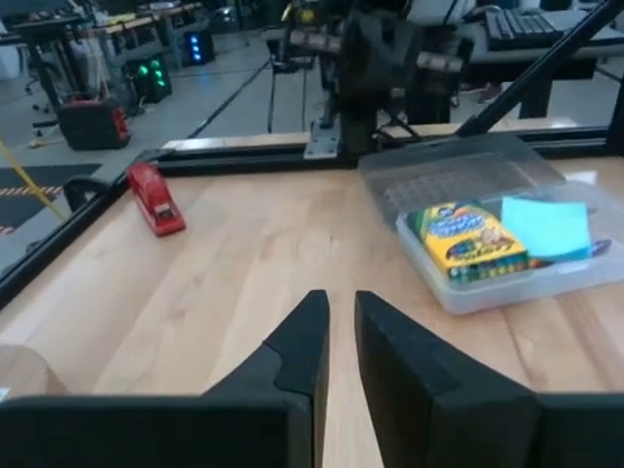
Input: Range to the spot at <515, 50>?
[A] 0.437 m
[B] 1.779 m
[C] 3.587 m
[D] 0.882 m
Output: D
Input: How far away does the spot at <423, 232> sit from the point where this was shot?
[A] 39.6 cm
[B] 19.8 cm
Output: A
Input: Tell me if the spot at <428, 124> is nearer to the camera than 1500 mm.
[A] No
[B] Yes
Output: B
